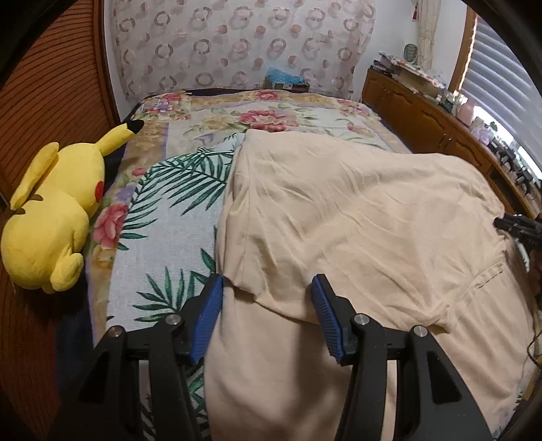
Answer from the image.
Checking: how far is the point at (114, 200) from my camera right now? [centimeters]
approximately 41.5 centimetres
Depth to the point at (244, 382), please. [centimeters]
approximately 8.2 centimetres
What's the camera's distance to the point at (336, 88)? [centimeters]
approximately 163.4 centimetres
What's the depth of the point at (225, 398) in this frame? [centimeters]
approximately 7.6 centimetres
